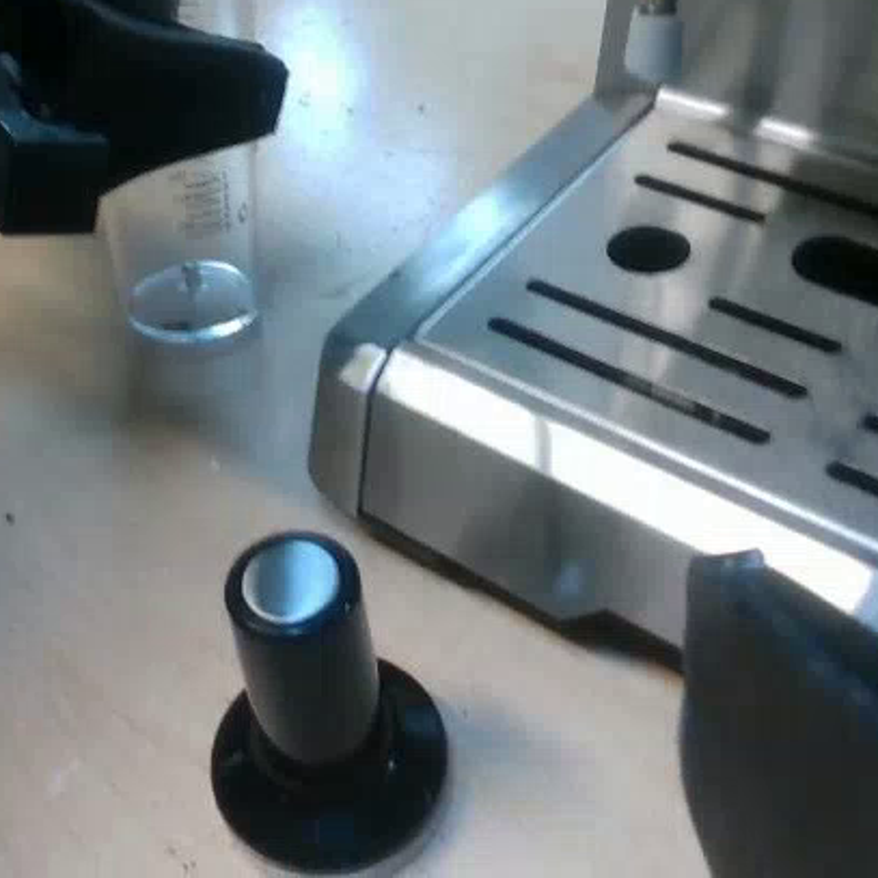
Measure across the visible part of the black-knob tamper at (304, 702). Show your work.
Physical size ≈ 4.2 cm
Endpoints: (234, 702), (432, 702)
Size in the image = 432 − 234 = 198 px
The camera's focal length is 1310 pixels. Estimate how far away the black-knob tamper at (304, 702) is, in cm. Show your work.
Depth = focal length × physical size ÷ size in the image = 1310 × 4.2 ÷ 198 = 27.8 cm
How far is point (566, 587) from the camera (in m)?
0.282
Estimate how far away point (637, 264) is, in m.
0.305
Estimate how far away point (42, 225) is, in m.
0.259
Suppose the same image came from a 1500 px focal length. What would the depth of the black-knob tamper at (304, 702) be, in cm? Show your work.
Depth = focal length × physical size ÷ size in the image = 1500 × 4.2 ÷ 198 = 31.8 cm
